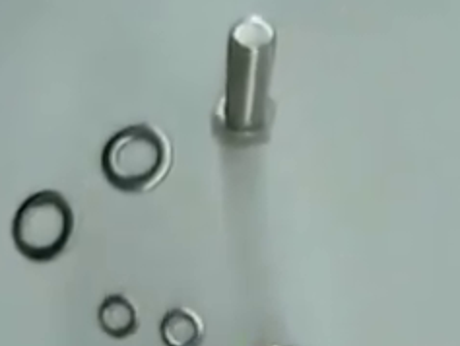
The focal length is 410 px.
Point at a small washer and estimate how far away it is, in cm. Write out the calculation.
Location: (142, 133)
Edge pixels: (111, 183), (162, 132)
Apparent size = √((162 - 111)² + (183 - 132)²) = 72 px
Actual size ≈ 3.7 cm
Depth = focal length × actual size / apparent size = 410 × 3.7 / 72 = 21.1 cm
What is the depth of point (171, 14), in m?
0.24
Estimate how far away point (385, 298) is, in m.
0.18
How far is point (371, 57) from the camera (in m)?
0.24
